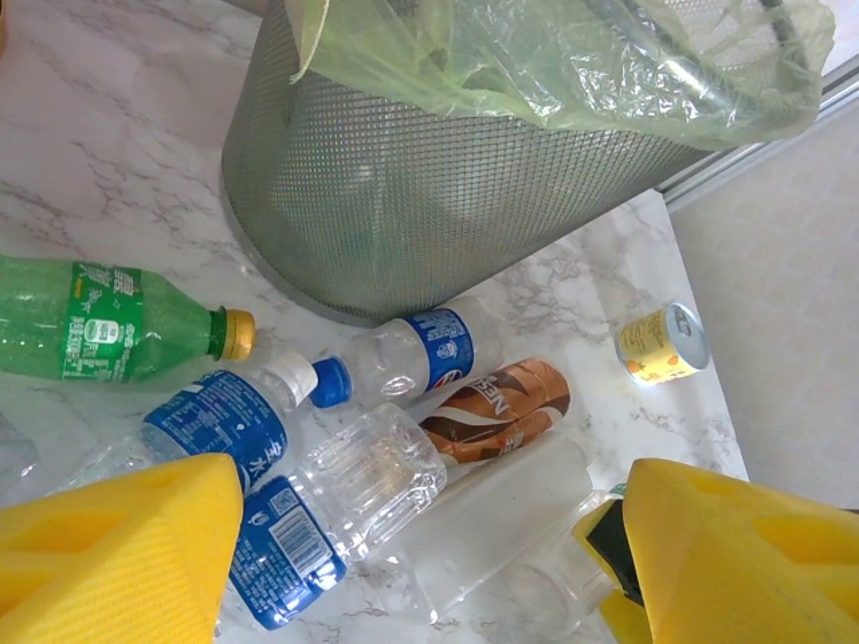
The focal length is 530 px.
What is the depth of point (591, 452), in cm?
49.0
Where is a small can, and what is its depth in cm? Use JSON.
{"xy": [661, 348], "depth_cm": 53.1}
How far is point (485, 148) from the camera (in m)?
0.219
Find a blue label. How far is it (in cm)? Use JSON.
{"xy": [285, 566], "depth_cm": 24.8}
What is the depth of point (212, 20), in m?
0.430
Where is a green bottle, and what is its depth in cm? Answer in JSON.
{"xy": [78, 321], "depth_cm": 24.3}
